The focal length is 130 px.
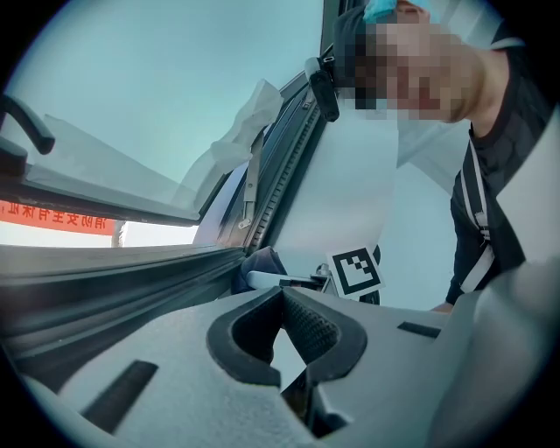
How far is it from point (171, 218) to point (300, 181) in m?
0.315

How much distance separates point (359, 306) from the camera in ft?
0.215

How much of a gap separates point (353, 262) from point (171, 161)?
1.130 feet

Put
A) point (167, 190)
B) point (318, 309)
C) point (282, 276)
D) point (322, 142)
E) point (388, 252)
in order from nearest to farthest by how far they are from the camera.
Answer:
point (318, 309) → point (282, 276) → point (167, 190) → point (388, 252) → point (322, 142)

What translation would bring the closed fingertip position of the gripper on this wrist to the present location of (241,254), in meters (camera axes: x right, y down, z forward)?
(-0.084, 0.014, 0.154)

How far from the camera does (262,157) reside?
33.7cm

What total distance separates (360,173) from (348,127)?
0.169 meters

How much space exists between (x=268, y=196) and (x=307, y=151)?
0.178 m

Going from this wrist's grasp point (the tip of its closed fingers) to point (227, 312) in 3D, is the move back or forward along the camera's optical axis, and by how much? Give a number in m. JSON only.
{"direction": "back", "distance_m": 0.046}

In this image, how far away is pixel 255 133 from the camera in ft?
0.908

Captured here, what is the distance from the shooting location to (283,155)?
0.320 metres

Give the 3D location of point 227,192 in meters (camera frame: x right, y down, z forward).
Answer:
(-0.142, -0.082, 0.351)

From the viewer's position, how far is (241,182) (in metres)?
0.341

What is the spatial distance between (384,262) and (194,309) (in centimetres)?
38.9

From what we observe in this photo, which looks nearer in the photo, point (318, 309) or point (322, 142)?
point (318, 309)

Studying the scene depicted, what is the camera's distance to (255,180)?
31.0 centimetres

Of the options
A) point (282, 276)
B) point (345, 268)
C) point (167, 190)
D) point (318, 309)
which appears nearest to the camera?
point (318, 309)

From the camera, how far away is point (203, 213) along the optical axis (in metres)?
0.296

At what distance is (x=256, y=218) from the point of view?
11.29 inches

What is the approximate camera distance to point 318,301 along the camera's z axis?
0.256ft

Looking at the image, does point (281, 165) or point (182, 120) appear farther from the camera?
point (281, 165)

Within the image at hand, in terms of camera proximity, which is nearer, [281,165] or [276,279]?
[276,279]

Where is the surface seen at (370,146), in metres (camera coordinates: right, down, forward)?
(0.276, -0.228, 0.317)

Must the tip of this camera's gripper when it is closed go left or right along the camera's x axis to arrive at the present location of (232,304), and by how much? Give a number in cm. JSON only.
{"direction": "left", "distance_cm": 3.7}

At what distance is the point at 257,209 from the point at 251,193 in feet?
0.137

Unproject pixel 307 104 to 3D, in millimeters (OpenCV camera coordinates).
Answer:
(92, -374, 331)

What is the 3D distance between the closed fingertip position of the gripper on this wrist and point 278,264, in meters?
0.108
